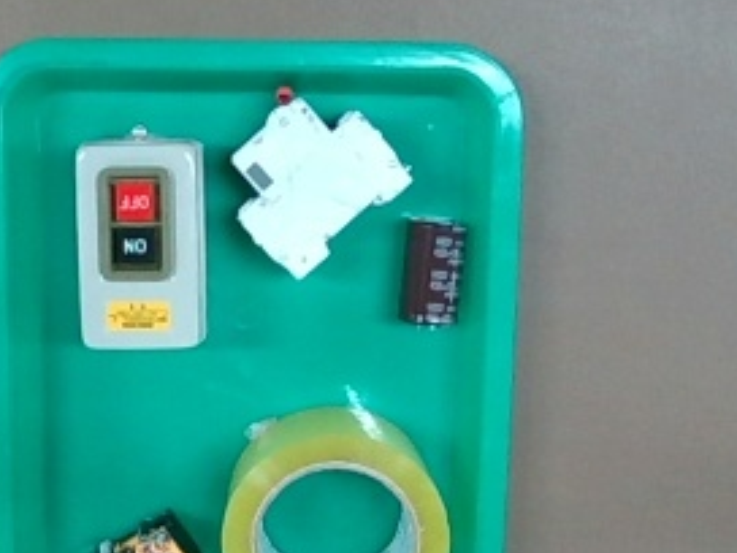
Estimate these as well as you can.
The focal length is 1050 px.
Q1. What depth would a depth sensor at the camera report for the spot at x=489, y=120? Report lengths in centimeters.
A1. about 51.3 cm

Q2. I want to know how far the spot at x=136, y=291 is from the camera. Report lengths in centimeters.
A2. about 47.9 cm

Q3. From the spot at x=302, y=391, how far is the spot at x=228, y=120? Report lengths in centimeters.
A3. about 14.5 cm

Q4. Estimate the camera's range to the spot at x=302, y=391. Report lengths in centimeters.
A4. about 54.8 cm

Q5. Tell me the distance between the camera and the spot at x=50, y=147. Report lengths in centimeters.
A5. about 51.4 cm

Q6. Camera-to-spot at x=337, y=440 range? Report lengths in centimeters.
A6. about 50.6 cm

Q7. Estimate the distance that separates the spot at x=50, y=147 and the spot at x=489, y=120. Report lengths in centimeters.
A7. about 21.7 cm

